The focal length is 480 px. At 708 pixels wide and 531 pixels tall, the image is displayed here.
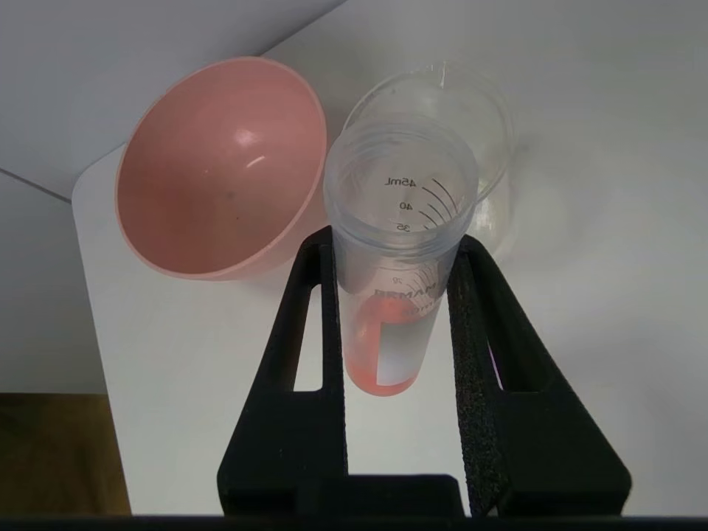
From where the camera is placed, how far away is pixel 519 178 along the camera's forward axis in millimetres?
308

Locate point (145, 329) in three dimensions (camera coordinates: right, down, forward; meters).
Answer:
(-0.164, 0.050, 0.371)

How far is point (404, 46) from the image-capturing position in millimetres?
363

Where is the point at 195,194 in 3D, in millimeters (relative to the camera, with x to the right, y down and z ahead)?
(-119, -53, 353)

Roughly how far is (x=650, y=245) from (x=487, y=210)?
0.094 meters

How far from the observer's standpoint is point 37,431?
1319 mm

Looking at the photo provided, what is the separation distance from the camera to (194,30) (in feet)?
1.183

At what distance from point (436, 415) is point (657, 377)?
122mm

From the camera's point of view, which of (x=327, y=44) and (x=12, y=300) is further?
(x=12, y=300)

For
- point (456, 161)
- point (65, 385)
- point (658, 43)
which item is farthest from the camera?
point (65, 385)

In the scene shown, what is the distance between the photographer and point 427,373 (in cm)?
29.6

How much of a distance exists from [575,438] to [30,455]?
5.336 feet

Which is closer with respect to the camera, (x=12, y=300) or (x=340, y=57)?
(x=340, y=57)

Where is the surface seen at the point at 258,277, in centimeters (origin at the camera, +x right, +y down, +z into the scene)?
(-7.1, 0.9, 35.3)

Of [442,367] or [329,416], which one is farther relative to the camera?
[442,367]

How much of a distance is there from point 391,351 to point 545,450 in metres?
0.072

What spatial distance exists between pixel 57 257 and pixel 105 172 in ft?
0.518

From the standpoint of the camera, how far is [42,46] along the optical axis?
32.1 cm

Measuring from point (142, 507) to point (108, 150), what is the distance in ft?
0.981

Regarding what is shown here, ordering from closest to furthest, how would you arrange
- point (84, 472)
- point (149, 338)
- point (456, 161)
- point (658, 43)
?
1. point (456, 161)
2. point (658, 43)
3. point (149, 338)
4. point (84, 472)

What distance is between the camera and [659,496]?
0.243 meters

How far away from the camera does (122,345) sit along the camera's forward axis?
374 mm

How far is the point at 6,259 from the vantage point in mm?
485
